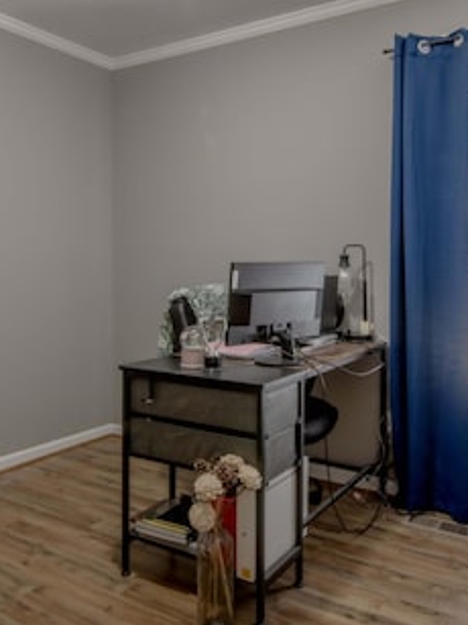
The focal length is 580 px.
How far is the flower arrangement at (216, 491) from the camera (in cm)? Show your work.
Edges: (252, 465), (190, 528)
Real size ≈ 29.2 cm
Size in the image = √((252 − 190)² + (528 − 465)²) = 88 px
Distance from the camera = focal length × real size / size in the image = 580 × 29.2 / 88 = 192.5 cm
